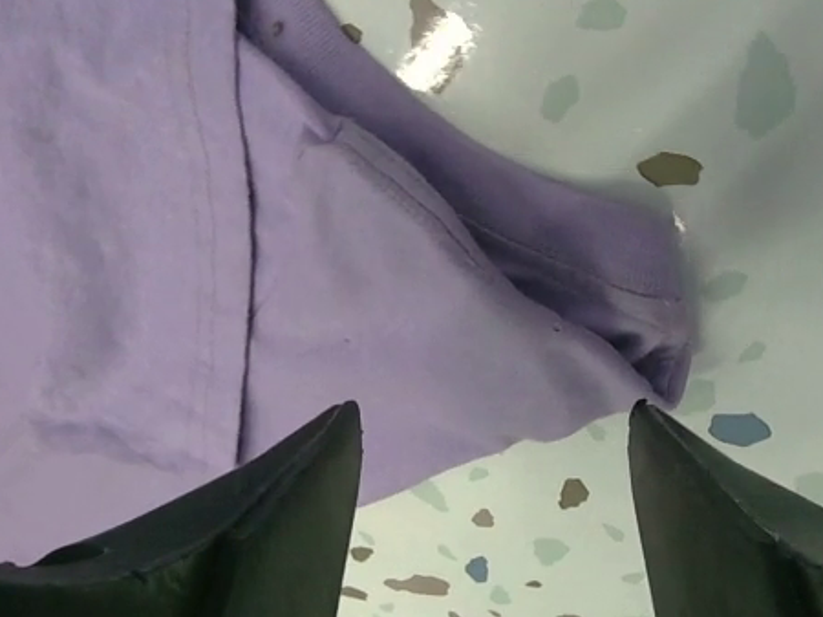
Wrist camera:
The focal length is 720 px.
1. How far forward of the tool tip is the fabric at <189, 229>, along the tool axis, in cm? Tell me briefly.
The axial distance from the jaws to the fabric at <189, 229> is 7.4 centimeters.
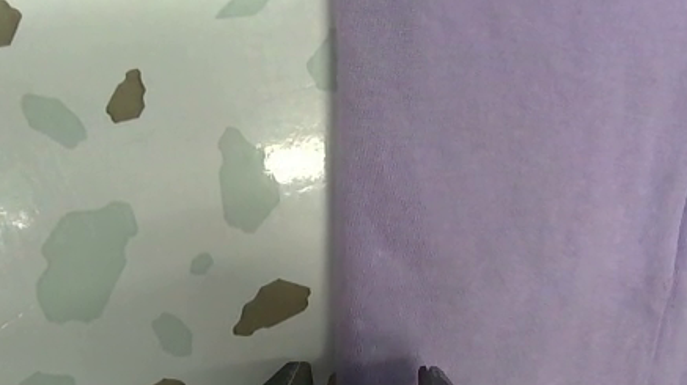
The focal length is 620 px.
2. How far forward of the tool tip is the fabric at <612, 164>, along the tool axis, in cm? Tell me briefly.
The axial distance from the jaws to the fabric at <612, 164> is 5.2 centimeters.
